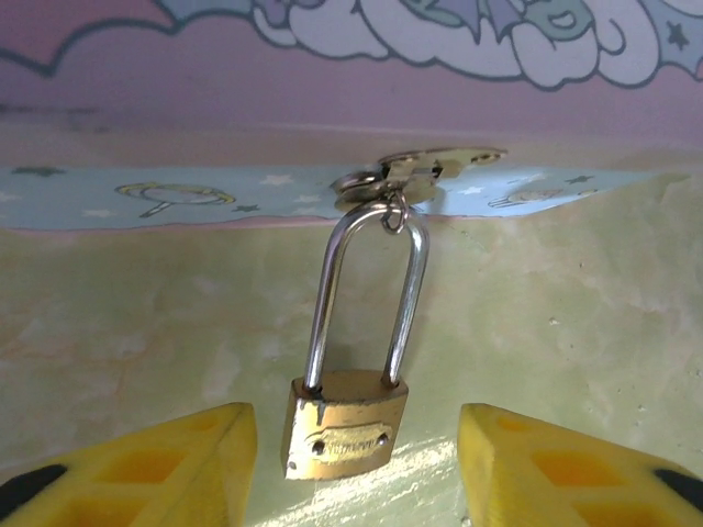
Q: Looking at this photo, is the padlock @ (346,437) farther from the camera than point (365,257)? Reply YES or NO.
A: NO.
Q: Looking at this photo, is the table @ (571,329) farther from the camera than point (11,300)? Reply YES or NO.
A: YES.
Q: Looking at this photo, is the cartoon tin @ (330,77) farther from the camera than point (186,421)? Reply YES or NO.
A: NO.
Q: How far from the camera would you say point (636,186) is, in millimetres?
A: 182 millimetres.
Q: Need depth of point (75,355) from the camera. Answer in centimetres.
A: 10.3 centimetres.
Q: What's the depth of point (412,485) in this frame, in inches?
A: 5.1 inches.
